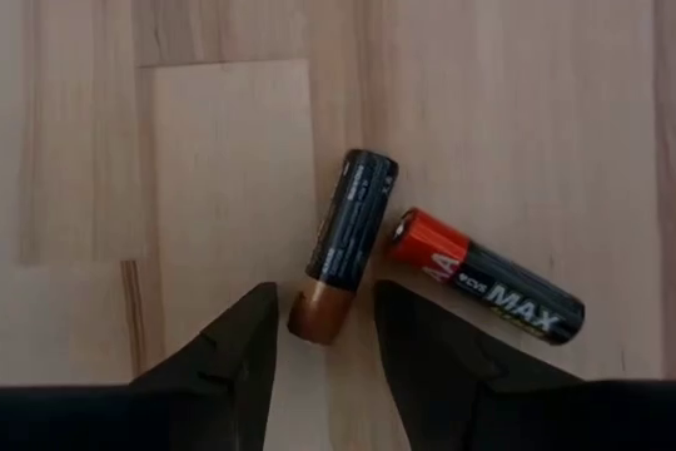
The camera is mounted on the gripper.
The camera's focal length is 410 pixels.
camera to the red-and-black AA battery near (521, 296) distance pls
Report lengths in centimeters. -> Depth: 10 cm.
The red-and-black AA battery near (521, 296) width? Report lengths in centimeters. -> The red-and-black AA battery near (521, 296): about 1 cm.
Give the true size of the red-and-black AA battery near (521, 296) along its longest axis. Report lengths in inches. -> Around 2 in long.
